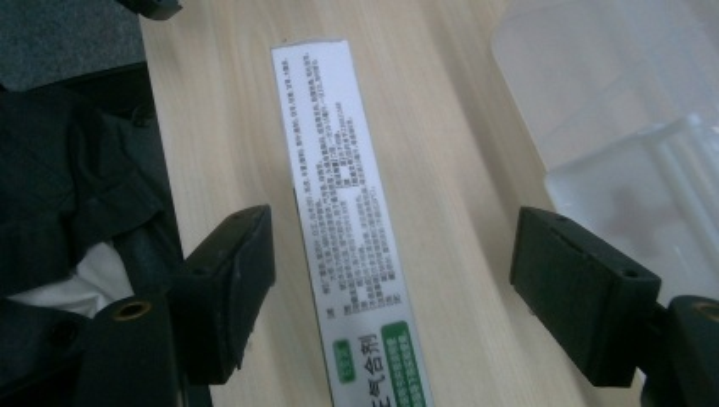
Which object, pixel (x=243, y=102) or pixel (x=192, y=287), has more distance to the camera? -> pixel (x=243, y=102)
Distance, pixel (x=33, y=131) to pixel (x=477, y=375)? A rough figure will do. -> 14 inches
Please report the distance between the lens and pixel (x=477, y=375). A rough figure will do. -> 8 inches
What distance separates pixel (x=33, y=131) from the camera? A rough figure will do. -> 11 inches
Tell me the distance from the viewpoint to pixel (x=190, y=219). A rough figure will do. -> 8 inches
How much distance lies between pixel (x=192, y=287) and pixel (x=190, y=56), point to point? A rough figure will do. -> 8 inches
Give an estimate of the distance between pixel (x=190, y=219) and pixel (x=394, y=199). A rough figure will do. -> 5 inches
